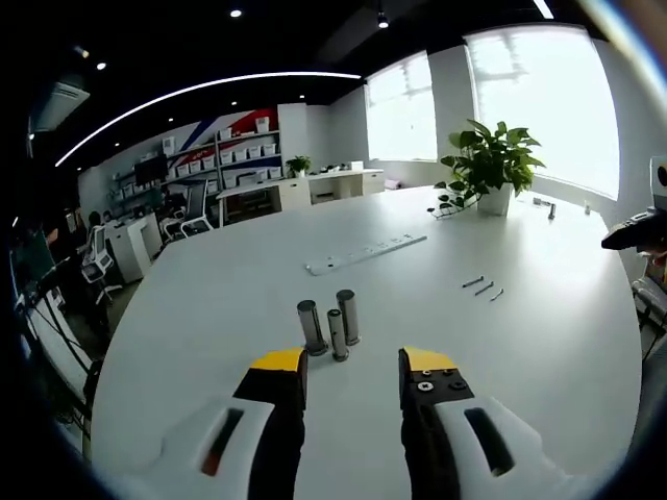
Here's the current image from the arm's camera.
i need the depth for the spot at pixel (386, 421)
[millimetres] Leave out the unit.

148

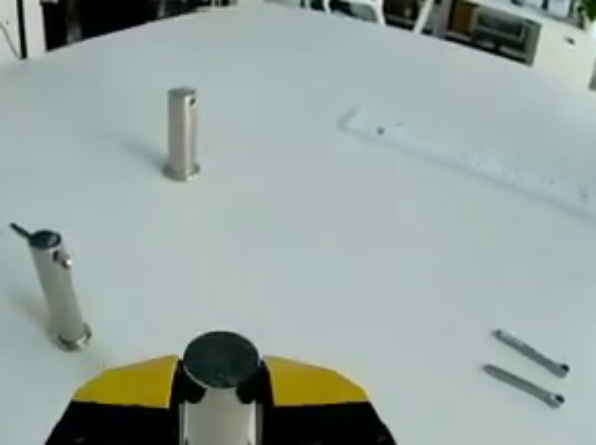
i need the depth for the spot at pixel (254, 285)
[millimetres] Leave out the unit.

233

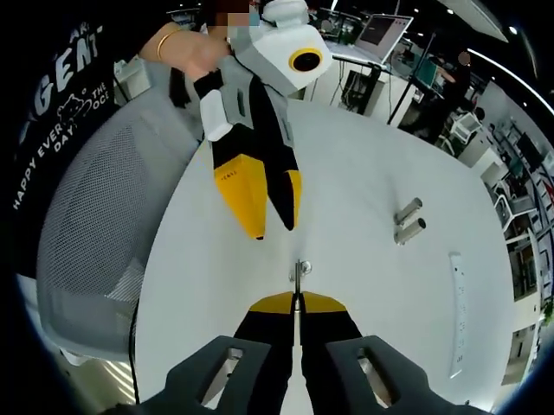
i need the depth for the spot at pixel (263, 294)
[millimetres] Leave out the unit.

214

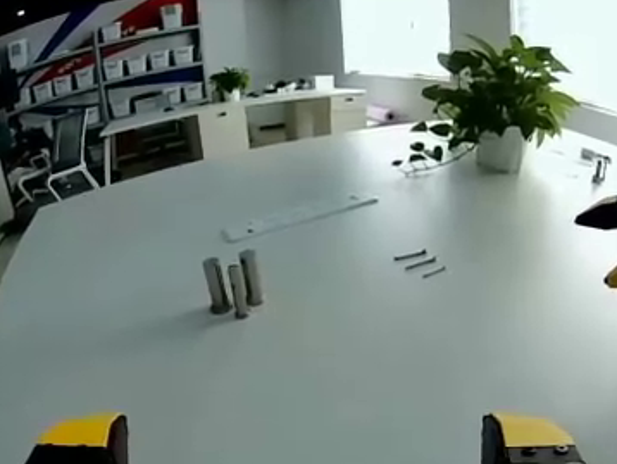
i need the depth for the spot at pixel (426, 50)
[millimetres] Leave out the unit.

3079

